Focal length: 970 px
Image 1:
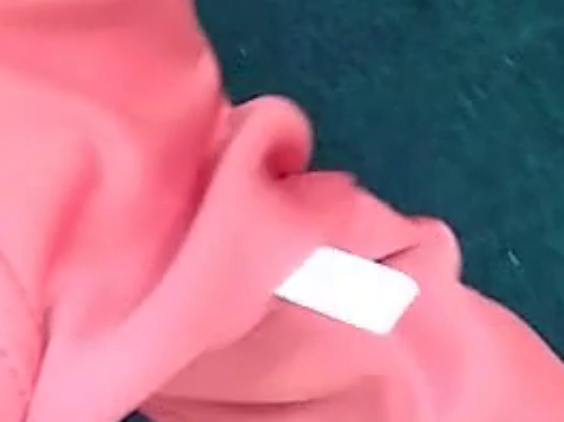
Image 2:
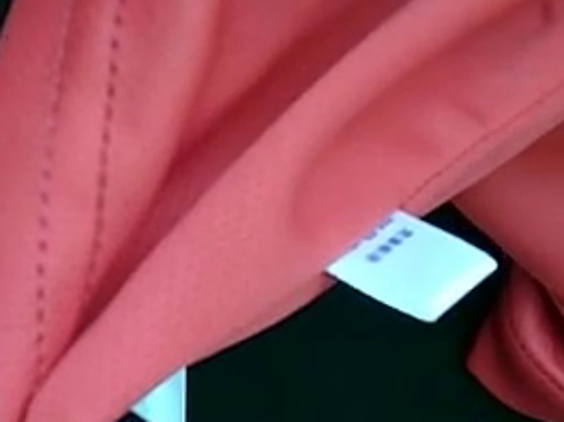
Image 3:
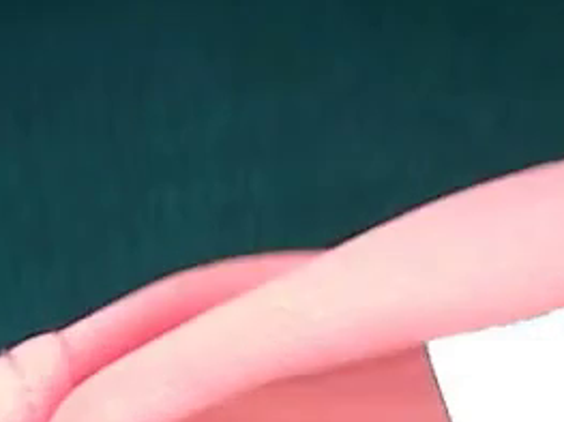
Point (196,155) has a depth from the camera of 23.1 cm.
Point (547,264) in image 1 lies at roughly 21.6 cm from the camera.
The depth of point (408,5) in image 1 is 20.5 cm.
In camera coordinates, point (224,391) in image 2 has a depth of 24.5 cm.
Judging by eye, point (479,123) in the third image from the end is 21.0 cm from the camera.
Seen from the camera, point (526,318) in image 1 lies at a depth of 21.7 cm.
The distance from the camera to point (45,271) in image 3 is 22.5 cm.
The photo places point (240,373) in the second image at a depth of 24.4 cm.
